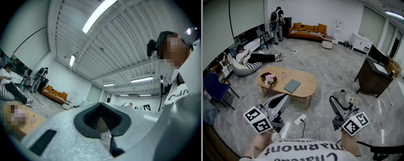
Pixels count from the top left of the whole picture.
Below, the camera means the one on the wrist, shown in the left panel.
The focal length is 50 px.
**Question:** What distance separates pixel [108, 98] from the camera? Use m. Digits only.
**Answer:** 6.33

**Question:** whats closer to the camera the white ribbed ceiling at [125, 40] or pixel [76, 71]
**Answer:** white ribbed ceiling at [125, 40]

**Question:** I want the one farther from the camera, pixel [118, 37] or pixel [81, 69].
**Answer:** pixel [81, 69]

**Question:** Depth check: which is nearer the camera, pixel [81, 104] or pixel [139, 94]?
**Answer:** pixel [81, 104]

